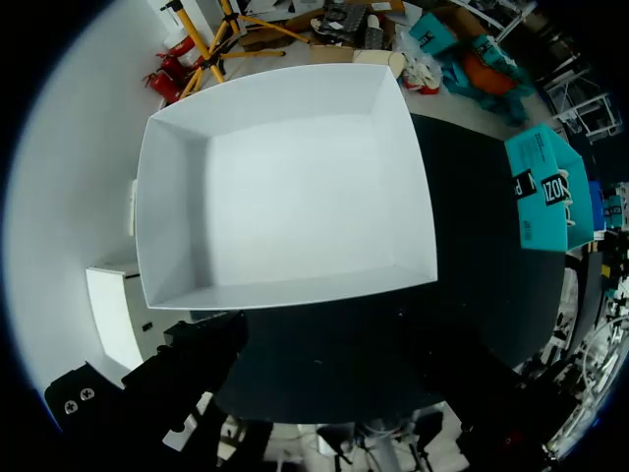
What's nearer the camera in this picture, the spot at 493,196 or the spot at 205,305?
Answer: The spot at 205,305.
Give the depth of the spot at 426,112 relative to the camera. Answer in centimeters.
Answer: 106.7 cm.
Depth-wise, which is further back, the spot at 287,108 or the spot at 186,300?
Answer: The spot at 287,108.
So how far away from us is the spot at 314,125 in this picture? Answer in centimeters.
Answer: 34.0 cm.
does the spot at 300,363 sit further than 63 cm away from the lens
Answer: No.
